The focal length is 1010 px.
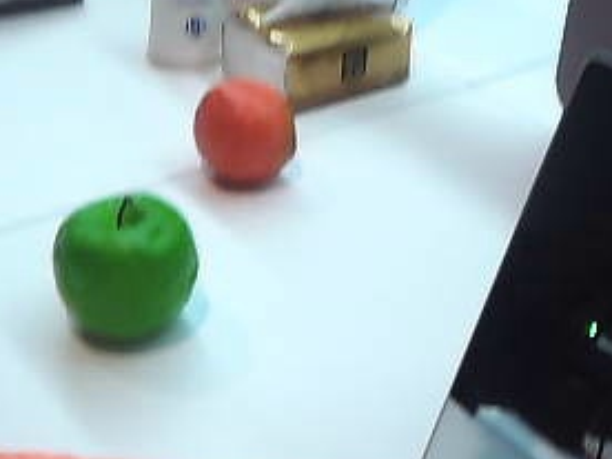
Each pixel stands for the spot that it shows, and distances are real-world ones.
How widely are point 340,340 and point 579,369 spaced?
20.5 cm

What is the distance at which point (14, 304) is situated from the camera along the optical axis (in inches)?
24.01

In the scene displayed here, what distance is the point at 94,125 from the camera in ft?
2.635

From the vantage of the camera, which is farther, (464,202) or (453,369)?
(464,202)

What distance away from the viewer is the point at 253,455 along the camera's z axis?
0.514 m

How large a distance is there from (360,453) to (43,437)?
0.160 metres

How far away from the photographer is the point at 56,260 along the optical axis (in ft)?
1.865

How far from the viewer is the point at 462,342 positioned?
1.951 feet

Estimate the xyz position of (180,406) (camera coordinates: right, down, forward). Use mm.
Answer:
(-66, 94, 542)

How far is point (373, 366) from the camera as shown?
0.573 meters

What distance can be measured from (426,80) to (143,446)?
1.632 ft

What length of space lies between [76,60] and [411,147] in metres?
0.319

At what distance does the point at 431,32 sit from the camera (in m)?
1.005

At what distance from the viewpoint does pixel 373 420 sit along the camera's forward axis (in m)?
0.537

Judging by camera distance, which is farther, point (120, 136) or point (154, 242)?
point (120, 136)

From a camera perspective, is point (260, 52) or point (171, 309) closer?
point (171, 309)

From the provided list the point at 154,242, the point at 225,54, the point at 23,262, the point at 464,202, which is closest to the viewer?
the point at 154,242

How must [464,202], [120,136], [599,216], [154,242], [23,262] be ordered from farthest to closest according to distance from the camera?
[120,136]
[464,202]
[23,262]
[154,242]
[599,216]

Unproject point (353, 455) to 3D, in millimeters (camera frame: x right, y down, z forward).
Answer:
(24, 115, 516)

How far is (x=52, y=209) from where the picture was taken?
2.295 ft

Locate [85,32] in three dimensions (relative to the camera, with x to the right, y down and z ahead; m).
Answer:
(-0.210, -0.188, 0.965)

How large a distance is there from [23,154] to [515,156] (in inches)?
14.85

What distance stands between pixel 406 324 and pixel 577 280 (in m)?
0.208
